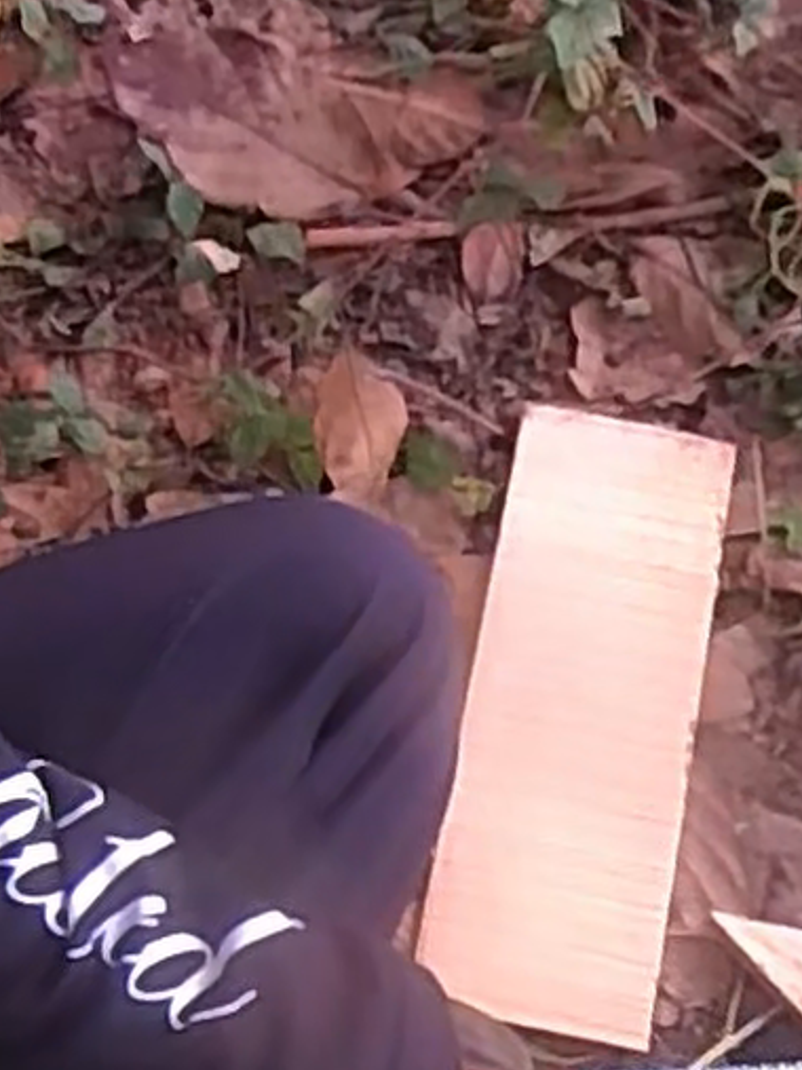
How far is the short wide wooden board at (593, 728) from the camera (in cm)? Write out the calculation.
Edges: (632, 422), (526, 1031)
True span ≈ 30.4 cm
Span in pixels = √((632 - 526)² + (1031 - 422)²) = 618 px
Focal length ≈ 1460 px
Distance = focal length × true span / span in pixels = 1460 × 30.4 / 618 = 71.8 cm
